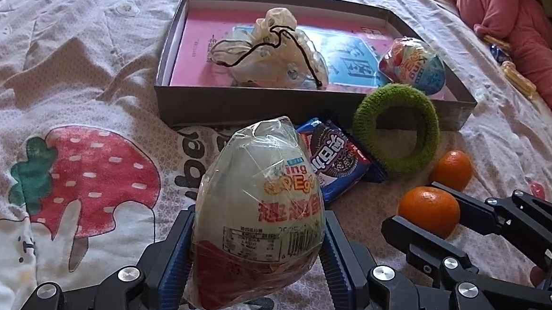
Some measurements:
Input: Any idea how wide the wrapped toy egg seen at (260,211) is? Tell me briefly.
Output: Around 4.4 centimetres across.
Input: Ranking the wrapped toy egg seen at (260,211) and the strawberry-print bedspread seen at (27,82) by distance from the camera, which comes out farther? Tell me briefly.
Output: The strawberry-print bedspread is the more distant one.
